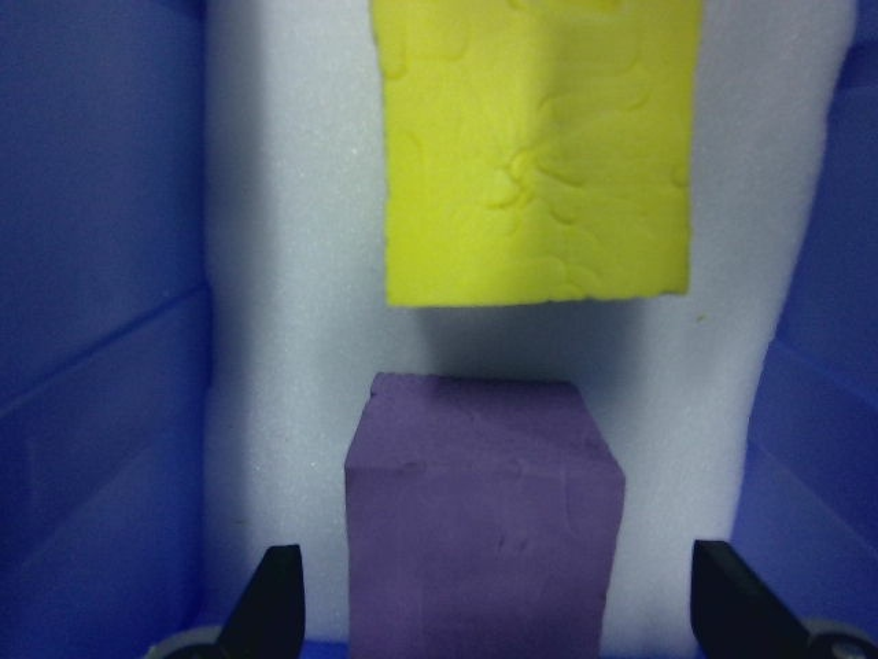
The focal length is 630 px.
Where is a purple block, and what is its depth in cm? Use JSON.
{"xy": [480, 522], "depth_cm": 14.2}
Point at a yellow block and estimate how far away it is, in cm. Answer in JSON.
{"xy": [535, 153], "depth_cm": 11.9}
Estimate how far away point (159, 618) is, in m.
0.186
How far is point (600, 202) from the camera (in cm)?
12.1
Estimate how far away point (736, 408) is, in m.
0.197
